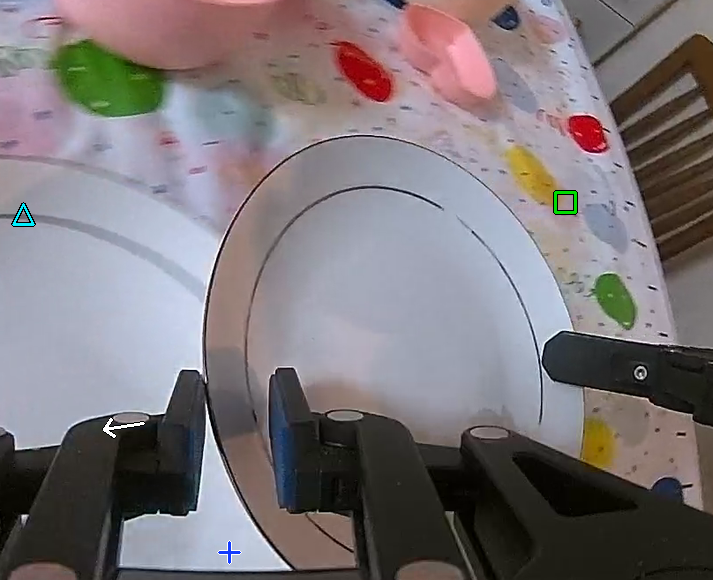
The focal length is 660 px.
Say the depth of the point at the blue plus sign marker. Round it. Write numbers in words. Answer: twenty-one centimetres
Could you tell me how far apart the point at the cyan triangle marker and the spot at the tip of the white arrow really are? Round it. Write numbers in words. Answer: thirteen centimetres
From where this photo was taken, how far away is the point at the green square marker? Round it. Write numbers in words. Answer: forty-six centimetres
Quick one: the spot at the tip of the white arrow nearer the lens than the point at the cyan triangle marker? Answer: yes
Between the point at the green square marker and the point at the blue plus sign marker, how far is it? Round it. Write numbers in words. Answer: thirty-five centimetres
